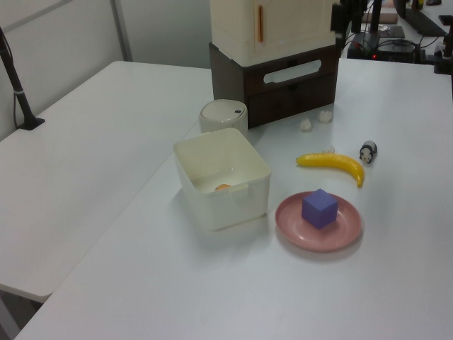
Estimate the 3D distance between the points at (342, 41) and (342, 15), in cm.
6.8
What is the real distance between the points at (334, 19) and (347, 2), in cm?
4.5
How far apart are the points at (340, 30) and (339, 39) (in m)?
0.034
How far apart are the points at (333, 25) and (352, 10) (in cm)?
5.4
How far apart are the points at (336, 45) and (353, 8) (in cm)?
8.5
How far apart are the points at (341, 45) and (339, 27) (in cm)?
5.1
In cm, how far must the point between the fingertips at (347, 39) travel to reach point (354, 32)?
4.4
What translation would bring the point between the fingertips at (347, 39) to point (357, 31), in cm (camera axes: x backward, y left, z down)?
-2.1, -3.0, -2.5
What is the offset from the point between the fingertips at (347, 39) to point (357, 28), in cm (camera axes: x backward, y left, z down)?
-1.7, -2.9, -3.1
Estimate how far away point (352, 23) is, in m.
1.039
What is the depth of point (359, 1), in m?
0.964
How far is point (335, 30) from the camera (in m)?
0.950
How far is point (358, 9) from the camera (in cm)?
100.0
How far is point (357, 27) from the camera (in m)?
1.039
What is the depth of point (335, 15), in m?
0.932
